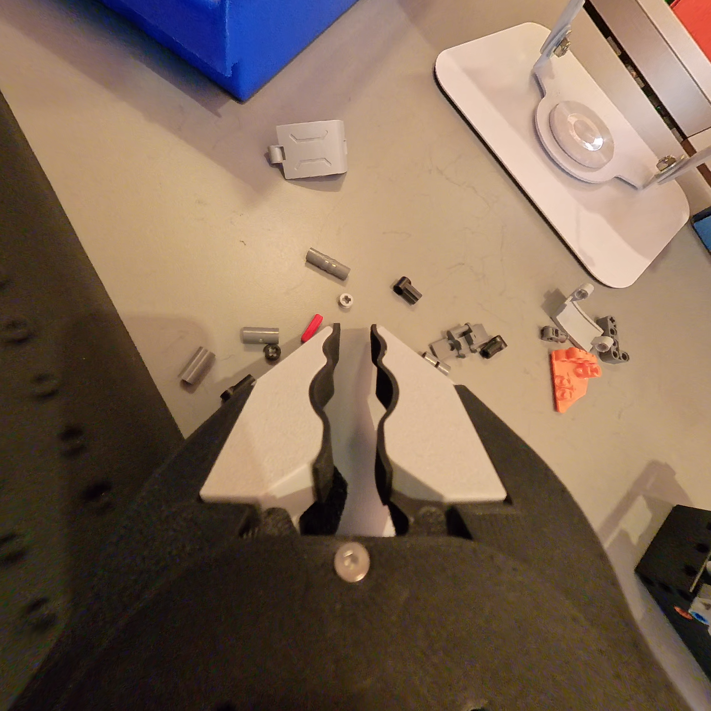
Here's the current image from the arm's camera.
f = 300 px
From the lens, the surface at column 533, row 127 is about 23.6 cm away.
Looking through the camera, the surface at column 469, row 320 is about 18.1 cm away.
The surface at column 44, row 540 appears at a camera distance of 9.3 cm.
Along the camera's viewing axis, the surface at column 399, row 383 is 9.5 cm out.
